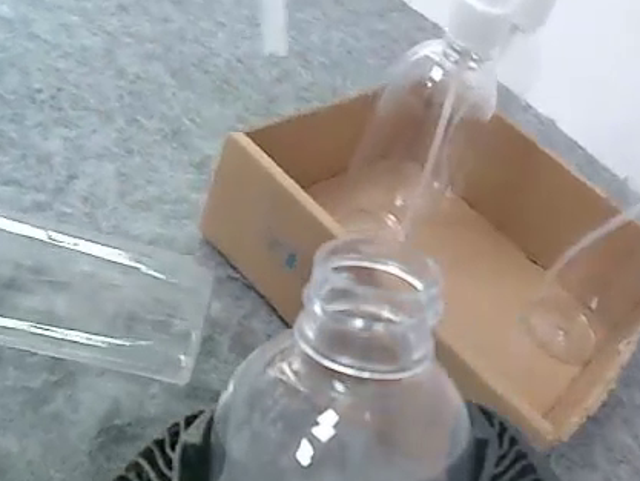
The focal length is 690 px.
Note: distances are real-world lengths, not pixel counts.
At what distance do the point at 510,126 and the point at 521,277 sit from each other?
0.250 feet

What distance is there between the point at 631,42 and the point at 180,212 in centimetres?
31.8

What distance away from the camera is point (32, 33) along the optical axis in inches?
14.16

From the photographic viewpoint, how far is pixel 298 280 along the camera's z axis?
0.259 m

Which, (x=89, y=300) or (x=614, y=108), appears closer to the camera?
(x=89, y=300)

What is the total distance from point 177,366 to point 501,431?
0.157 meters

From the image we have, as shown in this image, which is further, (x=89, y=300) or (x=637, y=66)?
(x=637, y=66)

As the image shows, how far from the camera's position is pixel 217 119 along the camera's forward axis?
0.362 metres

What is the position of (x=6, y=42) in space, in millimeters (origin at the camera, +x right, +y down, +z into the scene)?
(-151, -96, 347)

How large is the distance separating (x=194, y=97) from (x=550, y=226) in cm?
19.6

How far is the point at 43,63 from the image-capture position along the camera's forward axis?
345 mm

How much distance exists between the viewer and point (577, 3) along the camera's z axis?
46.3cm

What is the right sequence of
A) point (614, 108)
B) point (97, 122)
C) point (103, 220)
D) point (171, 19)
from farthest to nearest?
point (614, 108)
point (171, 19)
point (97, 122)
point (103, 220)

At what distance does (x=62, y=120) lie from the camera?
32.1 centimetres

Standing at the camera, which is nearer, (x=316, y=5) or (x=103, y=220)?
(x=103, y=220)

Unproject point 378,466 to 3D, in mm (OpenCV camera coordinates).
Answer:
(9, 34, 103)

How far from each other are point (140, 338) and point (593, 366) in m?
0.192

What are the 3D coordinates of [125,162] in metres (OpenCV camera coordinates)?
(-0.087, -0.035, 0.315)

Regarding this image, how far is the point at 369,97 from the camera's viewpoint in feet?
1.086

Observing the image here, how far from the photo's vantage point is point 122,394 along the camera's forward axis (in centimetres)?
23.4

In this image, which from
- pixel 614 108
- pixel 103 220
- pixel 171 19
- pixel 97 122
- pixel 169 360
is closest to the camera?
pixel 169 360

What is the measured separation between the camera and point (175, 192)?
312mm

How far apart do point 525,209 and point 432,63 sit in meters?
0.122
